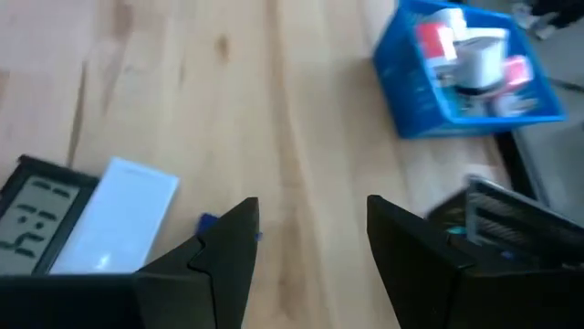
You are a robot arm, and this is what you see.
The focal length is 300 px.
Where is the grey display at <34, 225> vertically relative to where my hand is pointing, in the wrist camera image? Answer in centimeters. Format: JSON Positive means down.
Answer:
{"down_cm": 1.8}
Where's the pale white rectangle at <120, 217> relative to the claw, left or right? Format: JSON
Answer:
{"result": "left"}
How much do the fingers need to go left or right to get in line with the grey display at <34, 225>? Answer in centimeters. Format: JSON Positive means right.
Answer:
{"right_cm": -12.8}
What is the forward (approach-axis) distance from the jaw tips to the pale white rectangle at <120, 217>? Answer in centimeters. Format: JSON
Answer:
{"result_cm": 3.2}
